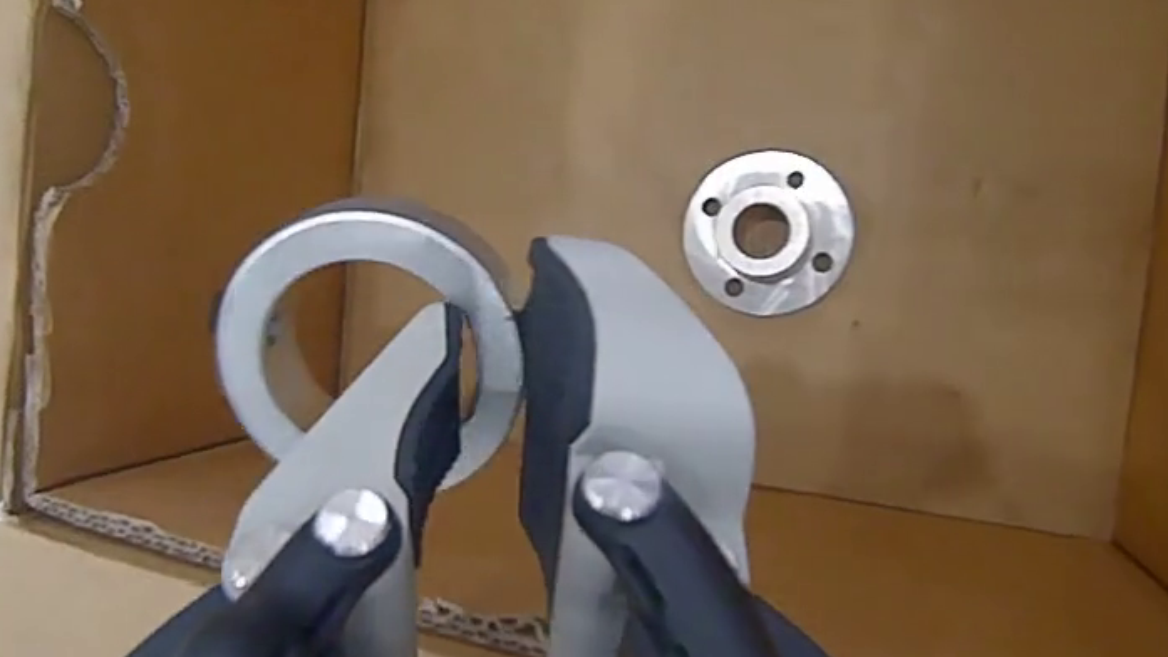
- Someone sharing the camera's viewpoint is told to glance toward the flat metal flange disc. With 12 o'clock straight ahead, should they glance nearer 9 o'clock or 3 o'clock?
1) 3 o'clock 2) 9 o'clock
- 1
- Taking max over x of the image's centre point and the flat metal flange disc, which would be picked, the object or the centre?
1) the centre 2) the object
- 2
